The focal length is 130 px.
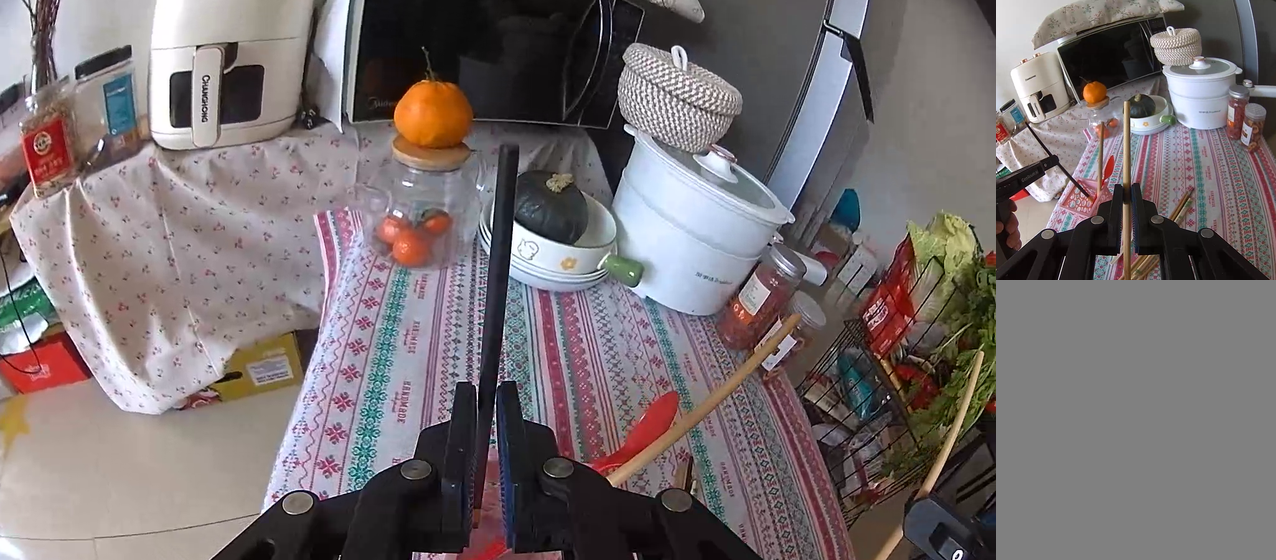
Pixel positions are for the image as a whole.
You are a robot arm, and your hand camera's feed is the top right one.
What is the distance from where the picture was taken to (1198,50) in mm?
423

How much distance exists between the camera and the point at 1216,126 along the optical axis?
1.452 feet

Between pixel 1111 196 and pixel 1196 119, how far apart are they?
1.065ft

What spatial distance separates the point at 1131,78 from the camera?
0.652 metres

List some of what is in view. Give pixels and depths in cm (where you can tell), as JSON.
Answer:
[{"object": "black chopstick", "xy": [1048, 151]}, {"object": "red plastic spoon", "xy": [1109, 166]}, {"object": "pink lattice utensil basket", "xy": [1083, 200], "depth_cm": 31.2}, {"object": "white lidded pot", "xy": [1199, 94], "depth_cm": 39.1}, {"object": "glass jar", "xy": [1110, 112]}, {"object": "striped tablecloth", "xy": [1202, 163], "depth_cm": 38.2}]

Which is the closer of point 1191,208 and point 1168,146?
point 1191,208

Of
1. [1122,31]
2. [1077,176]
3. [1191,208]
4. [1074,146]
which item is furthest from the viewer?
[1074,146]

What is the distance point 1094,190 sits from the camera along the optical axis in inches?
12.36

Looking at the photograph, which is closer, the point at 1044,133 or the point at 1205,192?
the point at 1205,192

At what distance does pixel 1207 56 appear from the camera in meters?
0.653

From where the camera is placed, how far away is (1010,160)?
0.634m

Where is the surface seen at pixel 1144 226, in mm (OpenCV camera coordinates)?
(5, 46, 76)

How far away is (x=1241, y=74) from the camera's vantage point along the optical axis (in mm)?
517

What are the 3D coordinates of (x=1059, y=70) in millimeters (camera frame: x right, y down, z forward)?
(-346, -327, 629)

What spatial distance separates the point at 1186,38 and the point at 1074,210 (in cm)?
50.9

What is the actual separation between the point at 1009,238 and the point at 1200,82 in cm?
48.6

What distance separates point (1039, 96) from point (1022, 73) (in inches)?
5.48

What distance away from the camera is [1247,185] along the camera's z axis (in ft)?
0.955
